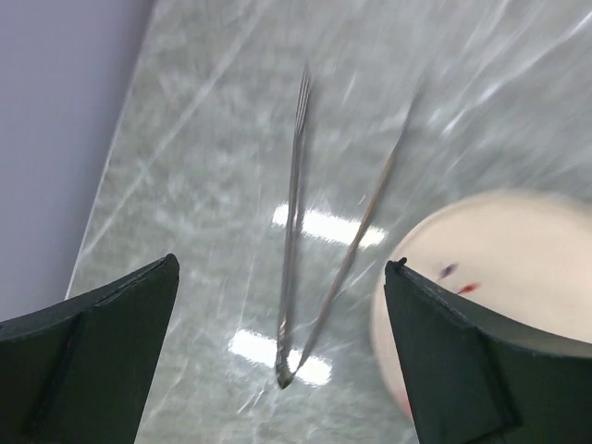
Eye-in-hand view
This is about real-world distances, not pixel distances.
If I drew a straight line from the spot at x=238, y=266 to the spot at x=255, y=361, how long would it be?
8.7 centimetres
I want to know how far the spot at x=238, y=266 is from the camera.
34.1 centimetres
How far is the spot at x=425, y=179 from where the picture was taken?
31.1 centimetres
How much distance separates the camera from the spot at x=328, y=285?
32.1 centimetres
